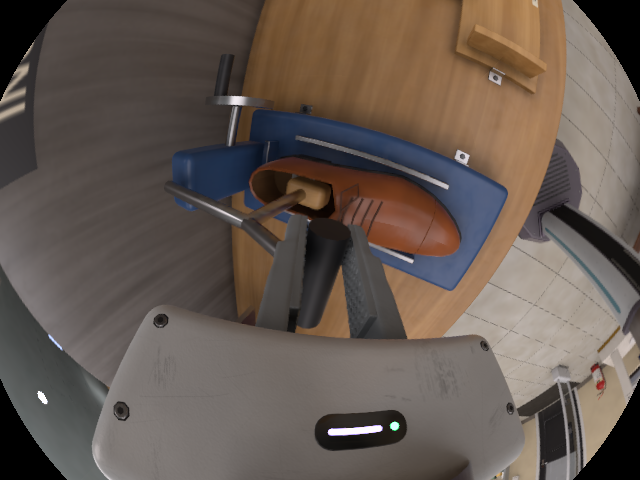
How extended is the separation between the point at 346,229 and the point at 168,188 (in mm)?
219

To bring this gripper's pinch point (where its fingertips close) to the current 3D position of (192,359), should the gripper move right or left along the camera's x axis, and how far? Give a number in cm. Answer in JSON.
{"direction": "left", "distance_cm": 2.9}

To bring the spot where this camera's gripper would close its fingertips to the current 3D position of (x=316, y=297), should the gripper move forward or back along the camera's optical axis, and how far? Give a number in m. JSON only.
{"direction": "back", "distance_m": 0.018}

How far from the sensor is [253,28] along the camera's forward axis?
10.56 inches

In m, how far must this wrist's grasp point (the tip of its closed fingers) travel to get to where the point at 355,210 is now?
0.096

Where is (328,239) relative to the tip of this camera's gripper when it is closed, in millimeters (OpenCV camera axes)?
(1, 11, -41)

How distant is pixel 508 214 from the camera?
10.25 inches

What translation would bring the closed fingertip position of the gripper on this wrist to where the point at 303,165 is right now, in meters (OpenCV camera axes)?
(-0.024, -0.085, 0.113)

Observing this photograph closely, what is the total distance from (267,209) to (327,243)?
106mm

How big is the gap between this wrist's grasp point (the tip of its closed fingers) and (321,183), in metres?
0.132

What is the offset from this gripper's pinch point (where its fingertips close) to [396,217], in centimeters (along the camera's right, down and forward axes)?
(8.8, -1.6, 9.2)

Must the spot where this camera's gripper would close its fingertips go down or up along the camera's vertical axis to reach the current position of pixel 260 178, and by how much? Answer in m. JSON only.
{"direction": "up", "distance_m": 0.078}

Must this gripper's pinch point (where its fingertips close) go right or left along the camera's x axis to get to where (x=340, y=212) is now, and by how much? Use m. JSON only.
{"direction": "right", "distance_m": 0.020}

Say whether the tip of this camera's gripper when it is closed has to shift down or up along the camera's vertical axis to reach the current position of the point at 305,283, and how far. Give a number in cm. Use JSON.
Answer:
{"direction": "down", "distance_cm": 3.7}

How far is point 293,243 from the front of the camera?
0.097 m

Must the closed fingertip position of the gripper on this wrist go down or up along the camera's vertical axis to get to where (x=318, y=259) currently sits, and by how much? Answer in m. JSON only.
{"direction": "down", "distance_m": 0.022}

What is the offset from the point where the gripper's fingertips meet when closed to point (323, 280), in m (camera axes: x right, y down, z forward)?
(-0.001, 0.035, -0.026)

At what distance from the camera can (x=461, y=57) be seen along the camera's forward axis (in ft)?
0.609

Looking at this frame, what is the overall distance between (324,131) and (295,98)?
12.4 centimetres

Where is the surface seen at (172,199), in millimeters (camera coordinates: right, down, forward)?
(-282, -77, 328)
